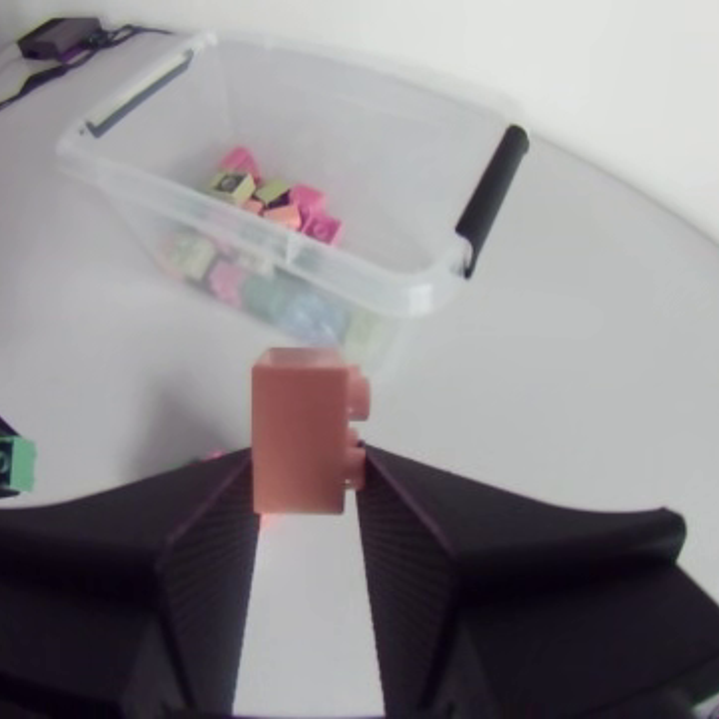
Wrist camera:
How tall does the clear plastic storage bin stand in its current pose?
182 mm
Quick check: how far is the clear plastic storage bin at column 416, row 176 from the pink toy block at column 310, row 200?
108 mm
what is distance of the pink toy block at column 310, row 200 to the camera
410 mm
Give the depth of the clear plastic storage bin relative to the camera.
344 mm
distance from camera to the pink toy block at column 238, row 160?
406 mm
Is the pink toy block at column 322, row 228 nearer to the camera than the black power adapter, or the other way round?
the pink toy block
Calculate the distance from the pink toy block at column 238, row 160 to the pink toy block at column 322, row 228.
105 mm
